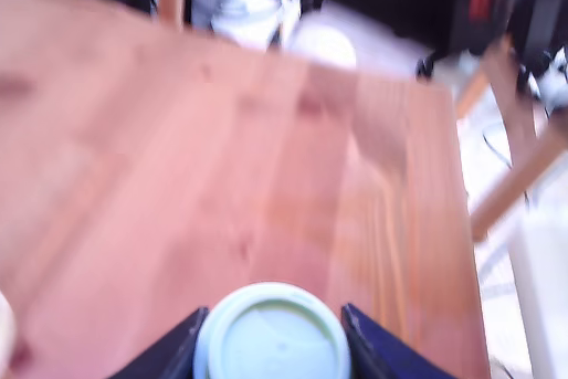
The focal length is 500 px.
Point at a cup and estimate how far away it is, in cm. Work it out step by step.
Pixel: (273, 356)
Opposite edges: (193, 370), (349, 370)
Span in the image = 349 - 193 = 156 px
Physical span ≈ 3.3 cm
Depth = focal length * physical span / span in the image = 500 * 3.3 / 156 = 10.6 cm
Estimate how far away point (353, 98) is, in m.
0.426
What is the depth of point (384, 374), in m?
0.091
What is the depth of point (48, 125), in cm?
34.8
